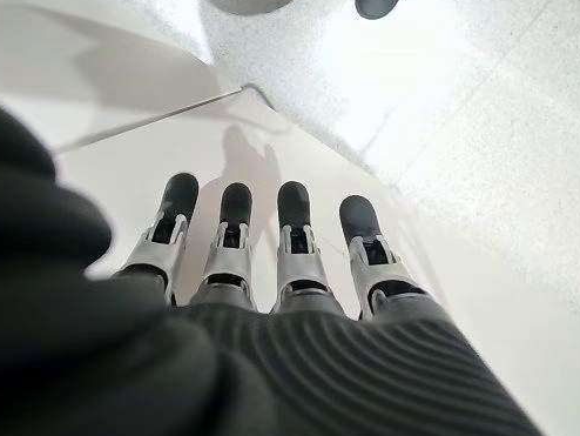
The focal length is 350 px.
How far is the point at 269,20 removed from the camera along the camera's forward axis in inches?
20.20

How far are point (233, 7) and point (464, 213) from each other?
0.501 metres

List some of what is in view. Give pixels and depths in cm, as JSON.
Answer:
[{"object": "pale floor", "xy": [501, 58], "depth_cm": 53.5}]

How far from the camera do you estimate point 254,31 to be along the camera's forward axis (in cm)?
51.9

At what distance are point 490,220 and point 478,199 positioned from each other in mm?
45

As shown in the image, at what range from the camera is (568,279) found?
0.675m

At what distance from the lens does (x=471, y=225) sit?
2.113 ft

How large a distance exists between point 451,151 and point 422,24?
197 millimetres

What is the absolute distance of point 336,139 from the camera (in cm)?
58.7

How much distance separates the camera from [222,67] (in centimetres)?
54.1

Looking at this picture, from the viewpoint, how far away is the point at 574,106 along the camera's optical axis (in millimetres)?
560

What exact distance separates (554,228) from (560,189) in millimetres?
67

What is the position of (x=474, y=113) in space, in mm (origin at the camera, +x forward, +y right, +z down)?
(569, 276, -159)

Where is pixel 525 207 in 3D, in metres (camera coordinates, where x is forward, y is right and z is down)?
(0.627, 0.377, -0.019)

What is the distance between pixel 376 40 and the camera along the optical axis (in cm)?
52.7
